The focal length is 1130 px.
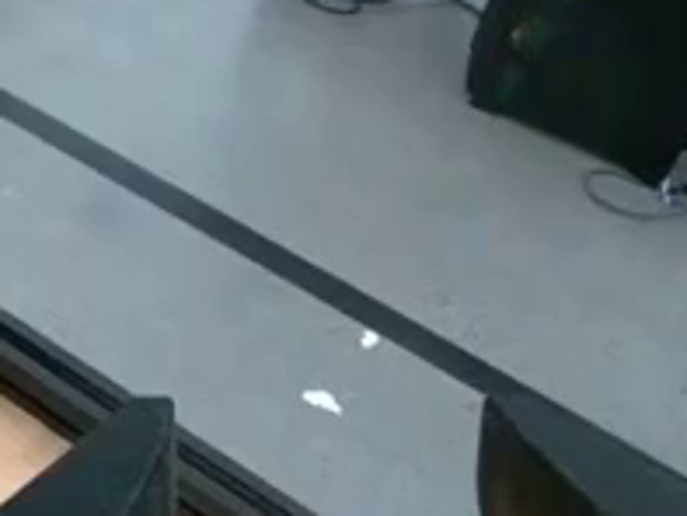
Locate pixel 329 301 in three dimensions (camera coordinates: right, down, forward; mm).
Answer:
(-28, 69, 1817)

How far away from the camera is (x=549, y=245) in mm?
2104

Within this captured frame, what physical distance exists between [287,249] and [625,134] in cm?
83.3

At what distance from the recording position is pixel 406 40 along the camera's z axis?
2590 mm

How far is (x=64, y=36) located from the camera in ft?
7.31

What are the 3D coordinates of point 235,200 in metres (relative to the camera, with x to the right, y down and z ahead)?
(-0.193, -0.101, 1.958)

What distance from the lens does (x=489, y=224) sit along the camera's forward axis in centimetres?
210.4

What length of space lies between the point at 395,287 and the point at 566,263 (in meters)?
0.36

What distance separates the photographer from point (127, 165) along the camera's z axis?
1957 millimetres

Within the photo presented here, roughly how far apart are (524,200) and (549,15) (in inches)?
15.32

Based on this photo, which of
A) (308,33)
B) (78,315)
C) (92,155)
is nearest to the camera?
(78,315)

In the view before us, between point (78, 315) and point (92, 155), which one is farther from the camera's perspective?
point (92, 155)

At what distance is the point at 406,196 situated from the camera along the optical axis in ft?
6.90

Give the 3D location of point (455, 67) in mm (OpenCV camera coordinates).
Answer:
(239, -423, 2544)

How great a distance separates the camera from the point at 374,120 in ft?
7.50

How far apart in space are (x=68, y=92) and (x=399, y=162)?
0.65 m

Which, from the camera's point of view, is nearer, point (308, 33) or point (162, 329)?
point (162, 329)

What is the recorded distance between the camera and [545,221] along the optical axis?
7.094ft

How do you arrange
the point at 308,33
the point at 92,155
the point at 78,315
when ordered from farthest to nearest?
the point at 308,33 → the point at 92,155 → the point at 78,315

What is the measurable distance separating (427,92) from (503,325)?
71.7 centimetres

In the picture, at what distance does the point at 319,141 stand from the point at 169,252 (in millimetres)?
490

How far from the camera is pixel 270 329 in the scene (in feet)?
5.67
